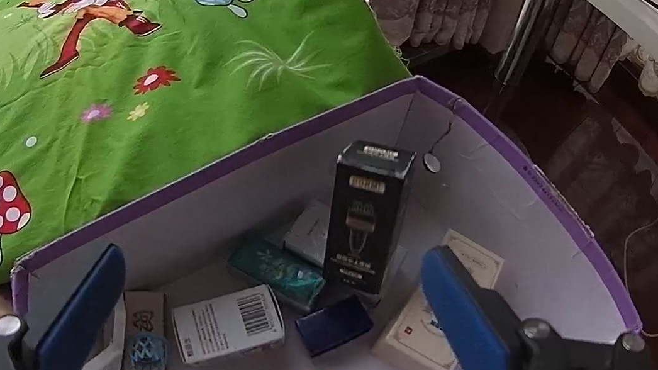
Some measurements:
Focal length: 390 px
width across the tall black carton near [370, 211]:
4.2 centimetres.
the teal packet near [275, 267] or the tall black carton near [370, 211] farther away:
The teal packet.
spatial distance the teal packet near [275, 267] to the tall black carton near [370, 211]:
9.2 centimetres.
